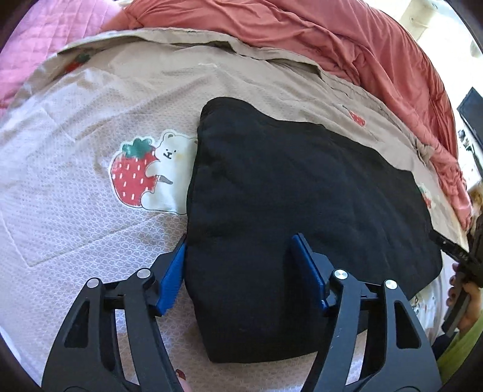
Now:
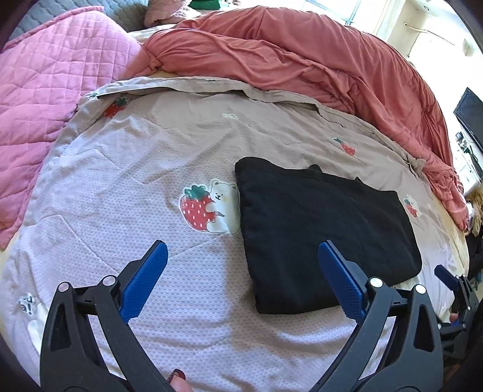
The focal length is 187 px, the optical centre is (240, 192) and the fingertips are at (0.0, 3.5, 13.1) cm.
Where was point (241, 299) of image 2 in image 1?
[184, 334]
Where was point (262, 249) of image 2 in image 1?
[214, 240]
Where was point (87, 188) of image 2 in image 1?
[20, 152]
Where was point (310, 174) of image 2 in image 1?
[316, 130]
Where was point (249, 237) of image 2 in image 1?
[198, 217]
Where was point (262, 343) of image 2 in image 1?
out of view
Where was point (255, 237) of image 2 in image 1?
[208, 219]
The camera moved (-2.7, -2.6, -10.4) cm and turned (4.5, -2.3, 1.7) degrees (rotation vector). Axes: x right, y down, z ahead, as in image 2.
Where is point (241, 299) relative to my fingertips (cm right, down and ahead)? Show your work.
Match in image 1: (184, 334)
Lens distortion: too large to triangulate
Depth by eye: about 18.4 cm
Right of the camera: about 0.0 cm
Down from the camera: about 11.9 cm
Offset = (right, down, depth) - fingertips = (0.0, 11.9, 18.4) - (0.0, 3.5, 13.1) = (0.0, 8.4, 5.3) cm
Would the fingertips close on that exact spot? no
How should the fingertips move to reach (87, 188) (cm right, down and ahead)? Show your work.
Match in image 1: (20, 152)
Lens distortion: too large to triangulate
Depth by eye: about 20.7 cm
Right of the camera: about -22.7 cm
Down from the camera: about -0.6 cm
Offset = (right, down, depth) - fingertips = (-22.7, -0.6, 20.7) - (0.0, 3.5, 13.1) = (-22.7, -4.1, 7.6) cm
Would the fingertips close on that exact spot? no
